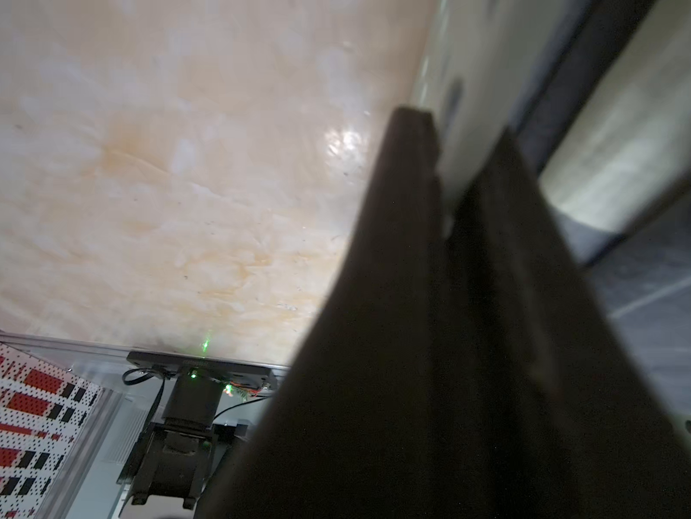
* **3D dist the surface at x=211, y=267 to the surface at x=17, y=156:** 12.2 cm
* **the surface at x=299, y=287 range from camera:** 23.3 cm
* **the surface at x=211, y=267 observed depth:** 22.5 cm
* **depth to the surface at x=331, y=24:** 11.4 cm
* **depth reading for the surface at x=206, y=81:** 12.8 cm
